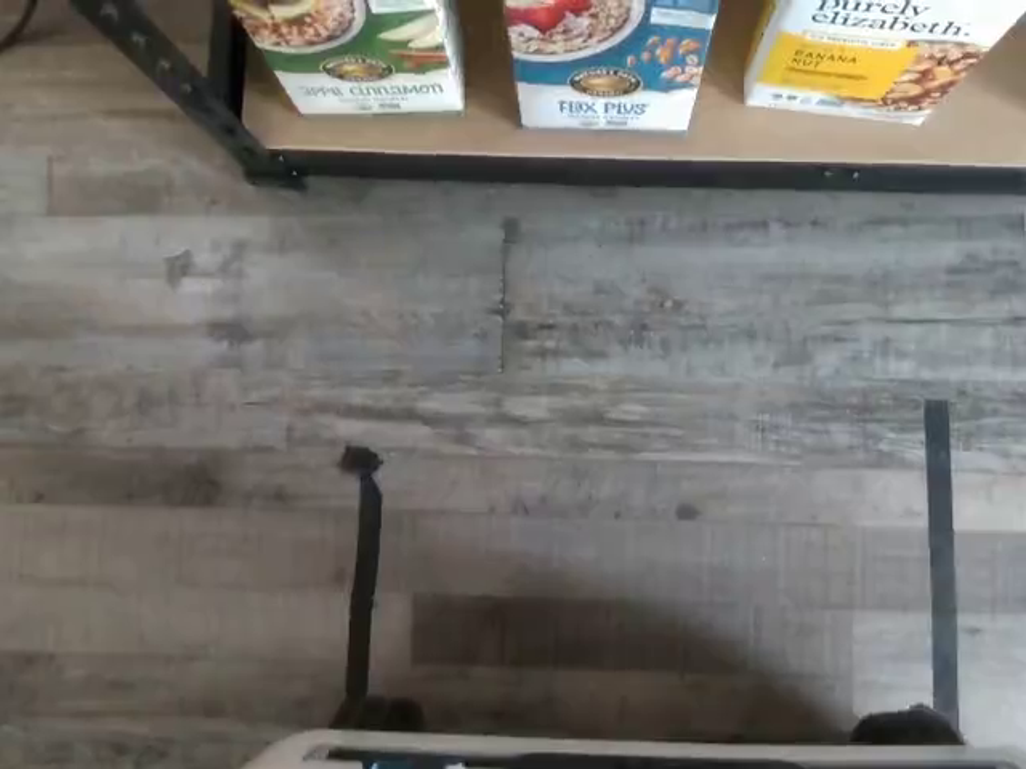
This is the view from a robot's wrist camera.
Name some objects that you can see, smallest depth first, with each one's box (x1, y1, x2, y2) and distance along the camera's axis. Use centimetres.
white yellow granola box: [745, 0, 1026, 125], 62.8 cm
blue cereal box: [505, 0, 718, 131], 63.2 cm
white yellow granola box: [231, 0, 463, 114], 64.5 cm
black metal shelf: [71, 0, 1026, 194], 66.1 cm
black tape strip: [923, 401, 959, 729], 77.1 cm
black tape strip: [340, 447, 383, 703], 80.9 cm

